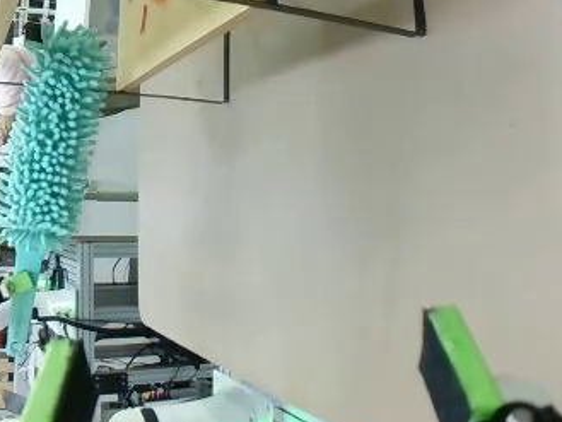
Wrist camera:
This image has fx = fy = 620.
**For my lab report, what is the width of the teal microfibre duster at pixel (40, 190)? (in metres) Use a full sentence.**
Side to side, the width of the teal microfibre duster at pixel (40, 190) is about 0.101 metres.

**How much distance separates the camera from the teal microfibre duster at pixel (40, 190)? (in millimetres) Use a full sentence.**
Relative to the camera, the teal microfibre duster at pixel (40, 190) sits at a depth of 707 millimetres.

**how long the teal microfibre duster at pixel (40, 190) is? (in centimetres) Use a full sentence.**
At its longest, the teal microfibre duster at pixel (40, 190) measures roughly 27.8 centimetres.

